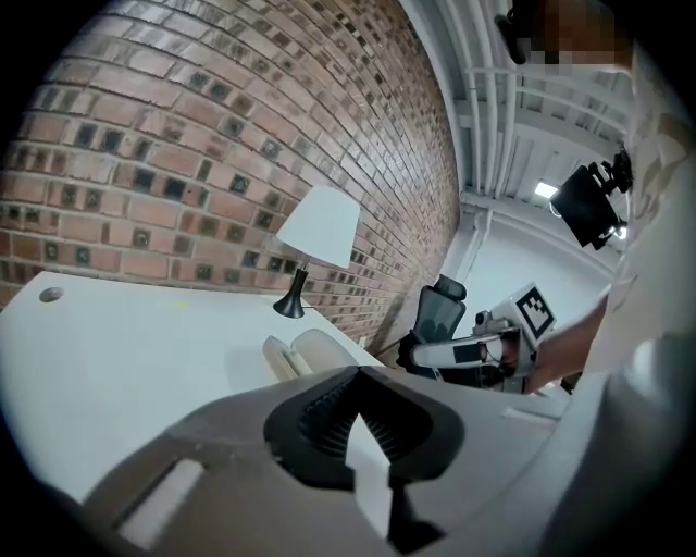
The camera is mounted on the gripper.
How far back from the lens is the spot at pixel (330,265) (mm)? 685 mm.
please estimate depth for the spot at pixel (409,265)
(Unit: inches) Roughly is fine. Around 55 in.
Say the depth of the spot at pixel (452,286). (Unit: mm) Close to 1286 mm.
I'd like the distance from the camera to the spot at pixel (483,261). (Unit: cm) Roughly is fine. Close to 220 cm.
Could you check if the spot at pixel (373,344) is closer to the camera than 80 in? Yep.
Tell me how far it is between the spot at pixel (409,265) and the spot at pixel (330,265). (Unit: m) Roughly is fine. roughly 0.93 m
